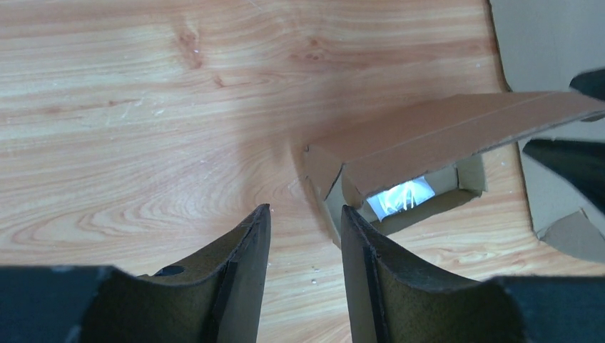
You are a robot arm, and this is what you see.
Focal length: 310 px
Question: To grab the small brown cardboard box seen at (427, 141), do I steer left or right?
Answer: right

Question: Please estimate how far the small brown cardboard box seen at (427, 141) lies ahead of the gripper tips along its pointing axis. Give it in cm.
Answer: 3.0

